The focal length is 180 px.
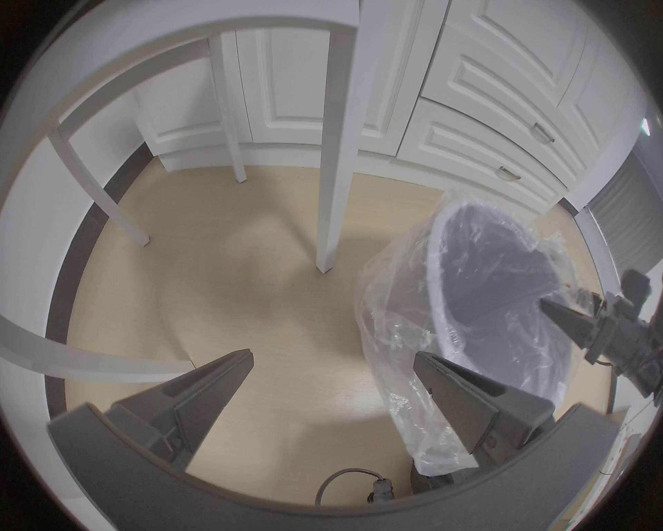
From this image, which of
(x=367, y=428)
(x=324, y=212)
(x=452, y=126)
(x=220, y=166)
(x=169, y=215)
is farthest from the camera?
(x=220, y=166)

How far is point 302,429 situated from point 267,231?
399 mm

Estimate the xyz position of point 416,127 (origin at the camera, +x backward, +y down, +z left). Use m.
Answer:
(-0.352, -0.347, -0.215)

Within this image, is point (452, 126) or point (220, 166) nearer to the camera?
point (452, 126)

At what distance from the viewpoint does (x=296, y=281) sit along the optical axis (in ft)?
1.14

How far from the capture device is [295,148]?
17.53 inches

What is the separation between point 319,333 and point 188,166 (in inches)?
27.20

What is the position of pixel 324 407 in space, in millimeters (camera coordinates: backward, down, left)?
(-253, 236, 12)

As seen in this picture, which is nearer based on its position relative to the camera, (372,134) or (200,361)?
(200,361)

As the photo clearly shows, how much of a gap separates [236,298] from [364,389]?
0.948ft

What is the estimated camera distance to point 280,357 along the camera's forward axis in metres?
0.28

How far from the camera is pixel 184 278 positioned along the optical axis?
0.32 metres

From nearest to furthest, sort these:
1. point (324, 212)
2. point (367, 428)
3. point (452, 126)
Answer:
point (324, 212), point (367, 428), point (452, 126)

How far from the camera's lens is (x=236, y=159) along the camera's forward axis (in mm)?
394

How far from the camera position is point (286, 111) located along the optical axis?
0.34 meters

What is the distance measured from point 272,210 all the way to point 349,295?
0.28 metres

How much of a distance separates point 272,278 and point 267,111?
1.324 ft

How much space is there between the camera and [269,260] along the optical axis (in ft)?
1.18

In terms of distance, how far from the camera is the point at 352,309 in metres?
0.33

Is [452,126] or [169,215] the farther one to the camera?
[169,215]

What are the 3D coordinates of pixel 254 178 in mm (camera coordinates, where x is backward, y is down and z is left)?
(-470, -258, 225)

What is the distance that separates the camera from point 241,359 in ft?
0.27

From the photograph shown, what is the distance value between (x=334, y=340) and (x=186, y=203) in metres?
0.54
